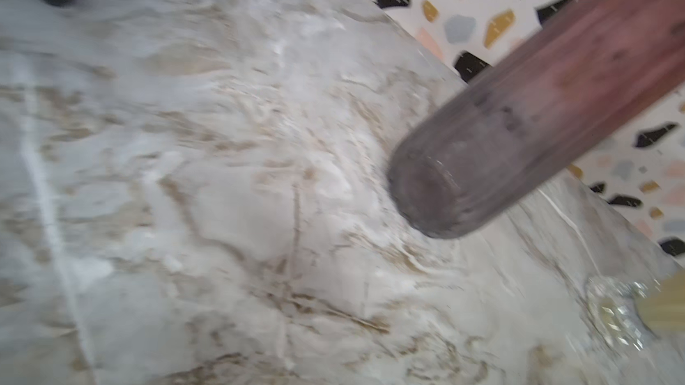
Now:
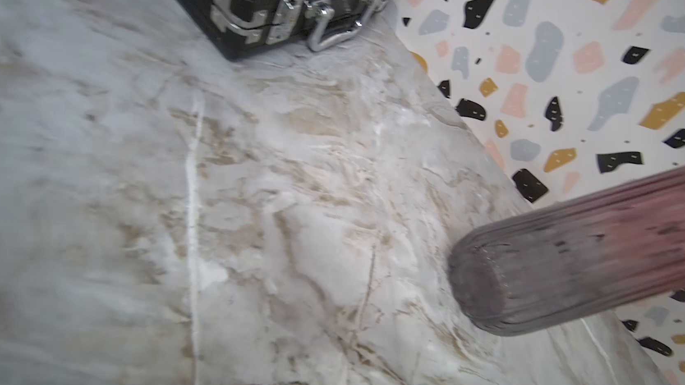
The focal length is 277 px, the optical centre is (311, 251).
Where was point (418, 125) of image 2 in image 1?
[329, 32]
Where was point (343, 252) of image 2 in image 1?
[258, 201]
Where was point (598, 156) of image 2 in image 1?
[538, 12]
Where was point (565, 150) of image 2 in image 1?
[501, 15]
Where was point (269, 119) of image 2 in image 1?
[128, 69]
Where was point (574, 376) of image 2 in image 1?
[543, 256]
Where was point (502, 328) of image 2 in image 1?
[457, 230]
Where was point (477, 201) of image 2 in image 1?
[414, 102]
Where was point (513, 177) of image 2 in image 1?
[455, 66]
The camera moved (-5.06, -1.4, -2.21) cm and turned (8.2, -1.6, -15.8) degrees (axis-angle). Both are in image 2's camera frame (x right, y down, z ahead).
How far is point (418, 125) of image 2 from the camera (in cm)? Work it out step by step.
Same point in image 1: (329, 32)
Lens distortion: small, but non-square pixels can throw off triangulation
Estimated depth ~ 33.8 cm
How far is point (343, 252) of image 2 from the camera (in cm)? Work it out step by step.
Same point in image 1: (258, 201)
Lens distortion: small
Corrected for the turn = (258, 201) rotated by (-8.2, 1.6, 15.8) degrees = (277, 230)
Shift in x = 277 - 343 = -66 px
Pixels from centre = 277 - 311 = -34 px
Depth = (focal length * move right - pixels from centre * move ahead) / shift = (277 * (-5.06) - (-34) * (-2.21)) / (-66) = (-1401.62 - 75.14) / (-66) = -1476.76 / (-66) = 22.4 cm
